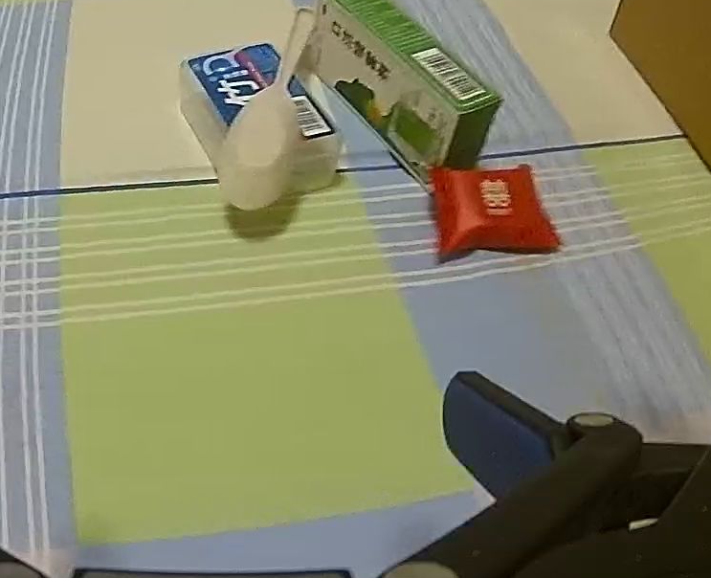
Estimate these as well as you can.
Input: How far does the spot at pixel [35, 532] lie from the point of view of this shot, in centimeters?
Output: 22.5
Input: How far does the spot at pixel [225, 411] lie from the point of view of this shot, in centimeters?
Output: 27.0
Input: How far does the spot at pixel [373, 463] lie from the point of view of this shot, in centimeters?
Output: 26.9
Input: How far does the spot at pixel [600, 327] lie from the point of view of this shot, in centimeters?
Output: 32.9
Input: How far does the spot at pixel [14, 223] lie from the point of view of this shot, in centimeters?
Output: 30.0
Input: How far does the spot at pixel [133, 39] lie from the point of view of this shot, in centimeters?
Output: 39.3
